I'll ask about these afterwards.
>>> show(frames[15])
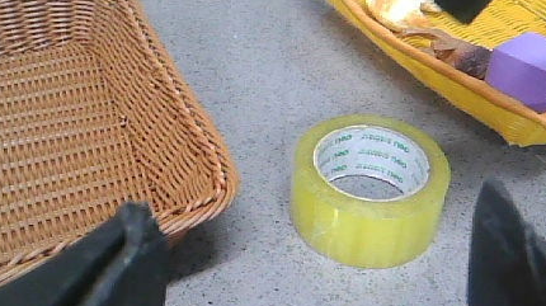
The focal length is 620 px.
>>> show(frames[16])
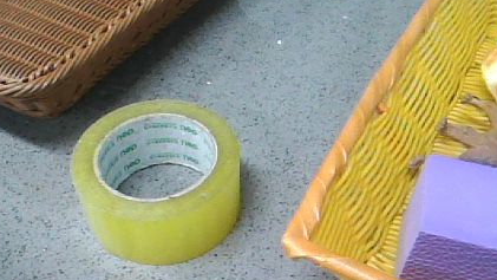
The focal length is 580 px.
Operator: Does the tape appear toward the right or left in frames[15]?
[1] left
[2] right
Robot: 2
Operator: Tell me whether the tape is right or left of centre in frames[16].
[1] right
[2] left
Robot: 2
